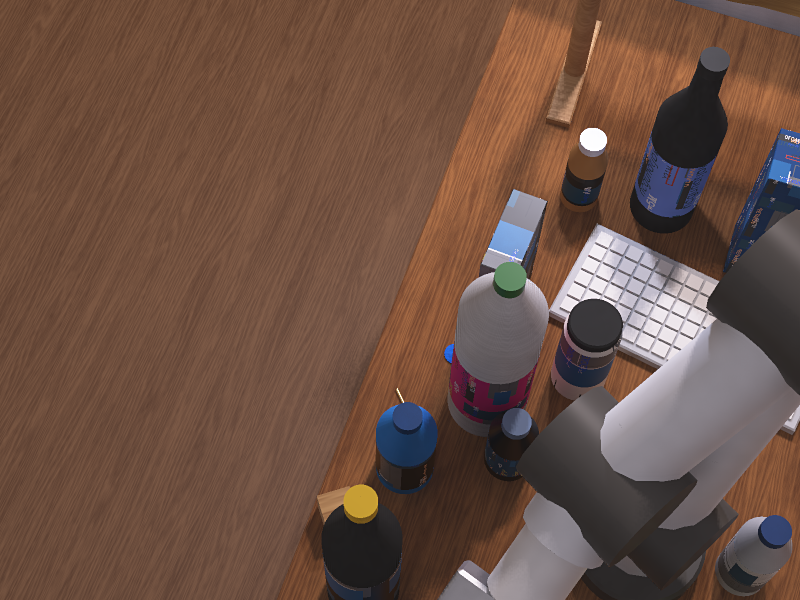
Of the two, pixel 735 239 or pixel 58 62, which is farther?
pixel 58 62

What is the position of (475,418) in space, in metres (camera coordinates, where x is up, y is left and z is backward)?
(-0.127, -0.081, -1.556)

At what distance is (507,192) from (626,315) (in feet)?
0.697

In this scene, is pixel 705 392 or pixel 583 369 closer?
pixel 705 392

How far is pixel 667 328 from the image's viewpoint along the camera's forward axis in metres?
1.640

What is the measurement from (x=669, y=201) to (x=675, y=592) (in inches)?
17.29

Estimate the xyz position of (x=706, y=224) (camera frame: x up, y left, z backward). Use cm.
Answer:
(8.9, -36.2, -171.7)

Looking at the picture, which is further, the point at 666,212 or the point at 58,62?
the point at 58,62

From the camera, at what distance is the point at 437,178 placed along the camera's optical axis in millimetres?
2632

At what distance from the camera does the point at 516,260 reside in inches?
58.82

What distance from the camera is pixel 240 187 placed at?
2618 millimetres

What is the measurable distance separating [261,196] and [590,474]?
1497mm

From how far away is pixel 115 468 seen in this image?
2387 millimetres

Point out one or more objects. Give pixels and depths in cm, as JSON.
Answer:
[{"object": "jar", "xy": [586, 348], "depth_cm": 149.1}]

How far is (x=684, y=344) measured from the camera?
5.353 ft

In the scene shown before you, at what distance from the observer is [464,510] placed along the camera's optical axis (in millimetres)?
1562

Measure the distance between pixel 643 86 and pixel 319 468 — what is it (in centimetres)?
91.4

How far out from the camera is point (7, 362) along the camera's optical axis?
2.465 meters
